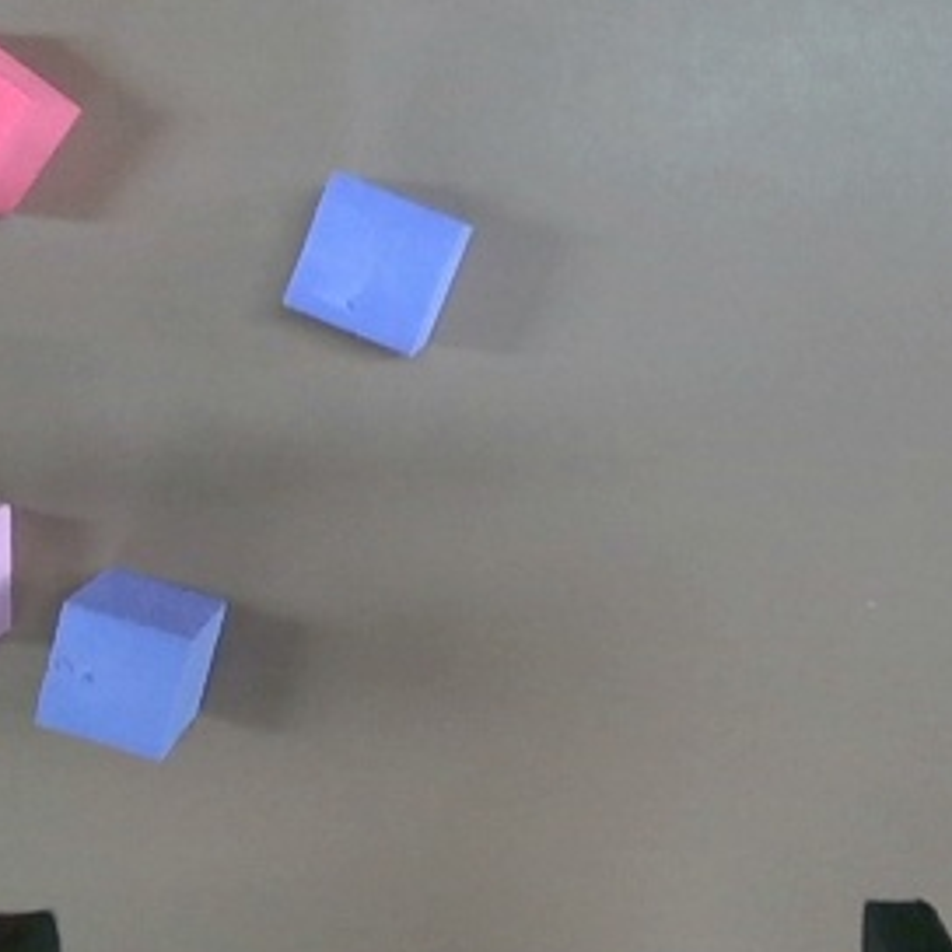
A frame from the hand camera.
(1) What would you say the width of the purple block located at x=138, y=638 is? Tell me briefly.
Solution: It's about 6.8 centimeters across.
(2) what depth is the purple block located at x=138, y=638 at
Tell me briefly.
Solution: 59.8 centimeters.
